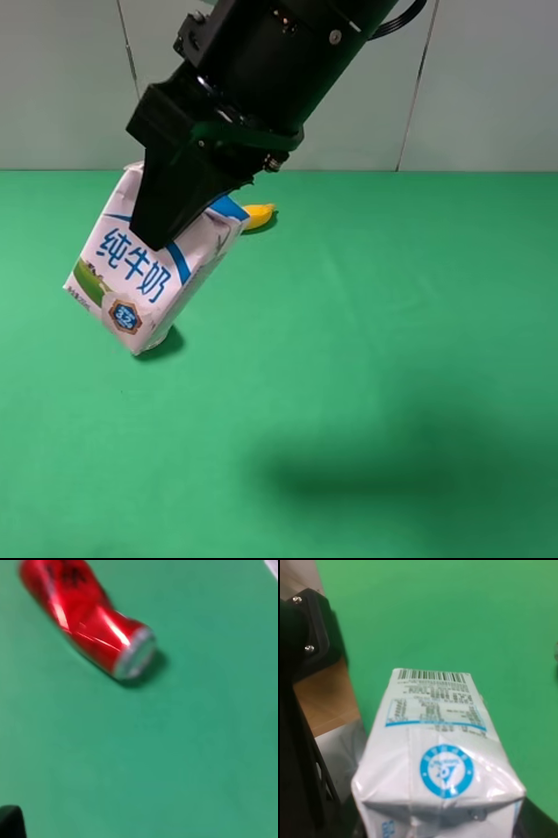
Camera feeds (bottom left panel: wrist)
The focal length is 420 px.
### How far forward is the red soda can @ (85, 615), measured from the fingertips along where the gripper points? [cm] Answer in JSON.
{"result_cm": 26}

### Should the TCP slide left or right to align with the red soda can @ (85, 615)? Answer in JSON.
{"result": "left"}

